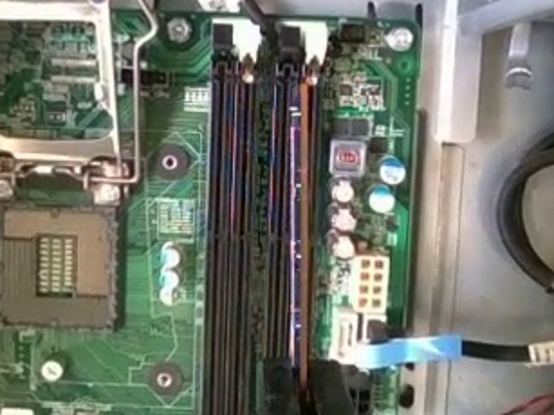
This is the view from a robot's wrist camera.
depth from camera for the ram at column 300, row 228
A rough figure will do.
I'd estimate 23 cm.
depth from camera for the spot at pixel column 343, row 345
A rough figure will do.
I'd estimate 24 cm.
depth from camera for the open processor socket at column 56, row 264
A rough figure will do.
I'd estimate 24 cm.
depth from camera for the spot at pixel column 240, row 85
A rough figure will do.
I'd estimate 23 cm.
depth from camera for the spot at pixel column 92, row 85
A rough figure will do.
I'd estimate 23 cm.
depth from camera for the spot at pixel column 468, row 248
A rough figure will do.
I'd estimate 26 cm.
